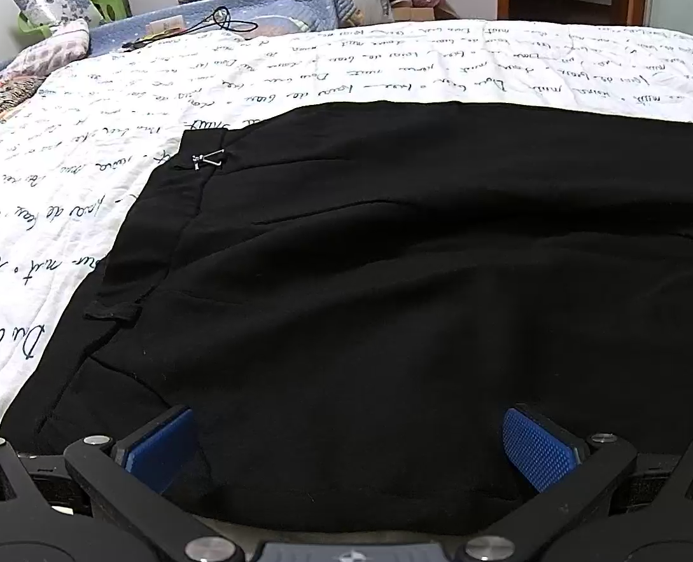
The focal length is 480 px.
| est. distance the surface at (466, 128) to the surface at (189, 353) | 28.6 cm |
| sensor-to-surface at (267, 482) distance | 18.0 cm |
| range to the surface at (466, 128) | 37.8 cm |
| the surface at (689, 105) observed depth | 41.6 cm |
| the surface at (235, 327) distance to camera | 23.9 cm |
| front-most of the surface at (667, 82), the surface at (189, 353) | the surface at (189, 353) |
